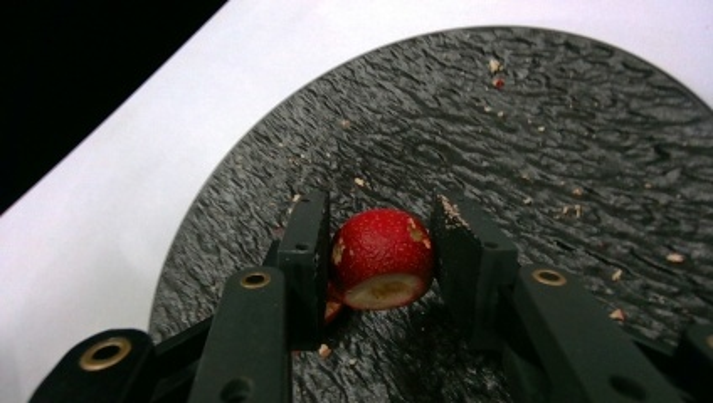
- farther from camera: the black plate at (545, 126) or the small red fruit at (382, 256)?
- The black plate.
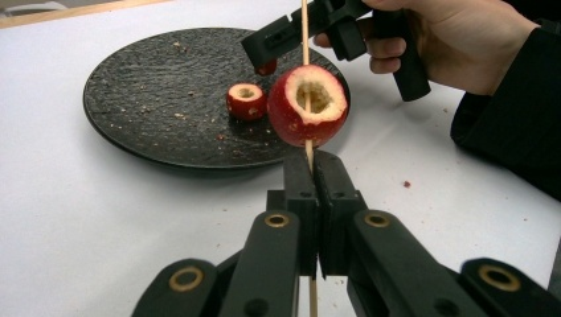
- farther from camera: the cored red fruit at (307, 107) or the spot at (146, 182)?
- The spot at (146, 182).
